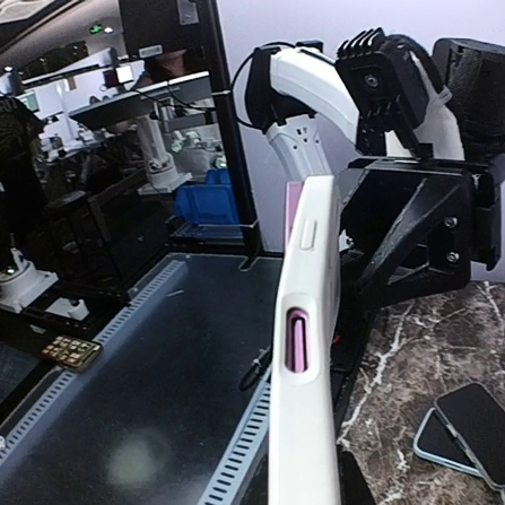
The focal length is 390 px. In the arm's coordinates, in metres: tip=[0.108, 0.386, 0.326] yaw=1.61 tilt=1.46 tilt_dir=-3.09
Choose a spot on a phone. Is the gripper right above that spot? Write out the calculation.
Phone: at (490, 437)
Spot straight below the gripper: (306, 468)
Offset right in the image ~ 0.183 m
Offset up in the image ~ 0.172 m
Image right, in the arm's axes = (cos(yaw), sin(yaw)) = (cos(1.61), sin(1.61)) = (-0.039, 0.999)
Image up, in the arm's axes = (-sin(yaw), cos(yaw)) = (-0.999, -0.039)
Move = offset right * image right + offset up * image up = 0.183 * (-0.039, 0.999) + 0.172 * (-0.999, -0.039) = (-0.179, 0.176) m
New position = tip + move = (0.108, 0.386) + (-0.179, 0.176) = (-0.071, 0.562) m
Distance to move = sqrt((-0.179)**2 + 0.176**2) = 0.251 m
Lined up (within 0.02 m)? 0.251 >= 0.02, so no
